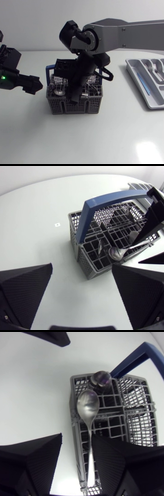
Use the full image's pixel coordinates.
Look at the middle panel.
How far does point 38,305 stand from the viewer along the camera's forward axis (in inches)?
3.19

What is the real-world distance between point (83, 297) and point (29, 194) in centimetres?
52.3

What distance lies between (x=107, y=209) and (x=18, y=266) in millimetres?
314

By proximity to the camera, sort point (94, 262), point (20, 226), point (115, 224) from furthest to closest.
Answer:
point (20, 226) → point (115, 224) → point (94, 262)

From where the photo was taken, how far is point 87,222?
148 mm

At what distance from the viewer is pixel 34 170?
417mm

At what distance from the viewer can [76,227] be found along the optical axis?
21.8 centimetres

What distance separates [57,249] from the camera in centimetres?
31.8

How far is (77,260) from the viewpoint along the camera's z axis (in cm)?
28.8

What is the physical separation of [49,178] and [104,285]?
25.18 inches

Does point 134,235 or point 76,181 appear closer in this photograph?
point 134,235

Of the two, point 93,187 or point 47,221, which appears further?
point 93,187

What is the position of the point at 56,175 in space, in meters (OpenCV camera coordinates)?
(-0.162, -0.444, 0.511)

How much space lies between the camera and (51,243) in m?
0.325

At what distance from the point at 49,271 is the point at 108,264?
0.115 m

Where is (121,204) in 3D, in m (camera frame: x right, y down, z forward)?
(0.118, -0.126, 0.269)

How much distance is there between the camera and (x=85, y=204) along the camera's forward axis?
13.0cm
